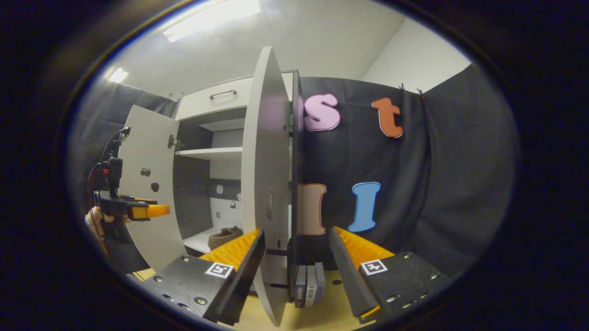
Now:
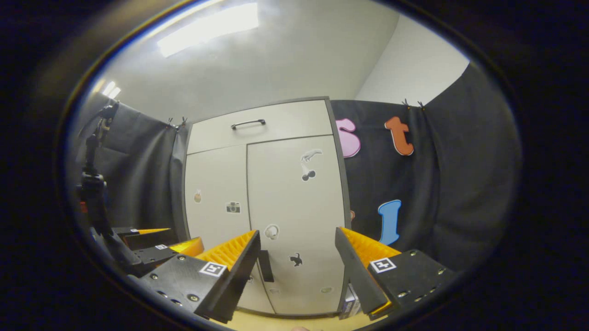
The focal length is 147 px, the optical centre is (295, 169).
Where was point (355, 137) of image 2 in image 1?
[336, 112]
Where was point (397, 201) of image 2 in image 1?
[376, 184]
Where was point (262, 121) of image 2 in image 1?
[233, 91]
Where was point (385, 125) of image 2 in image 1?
[373, 104]
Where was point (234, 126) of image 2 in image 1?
[212, 96]
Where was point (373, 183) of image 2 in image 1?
[350, 160]
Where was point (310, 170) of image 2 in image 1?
hidden
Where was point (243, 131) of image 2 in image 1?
[218, 100]
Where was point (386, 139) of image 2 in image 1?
[372, 118]
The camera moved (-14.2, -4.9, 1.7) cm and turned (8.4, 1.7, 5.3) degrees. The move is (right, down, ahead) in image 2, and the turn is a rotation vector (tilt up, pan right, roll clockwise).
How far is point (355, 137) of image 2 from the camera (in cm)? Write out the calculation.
Match in image 1: (336, 112)
Lens distortion: too large to triangulate
Estimated depth ~ 66.4 cm
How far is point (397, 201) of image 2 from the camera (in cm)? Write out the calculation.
Match in image 1: (376, 184)
Lens distortion: too large to triangulate
Estimated depth ~ 60.4 cm
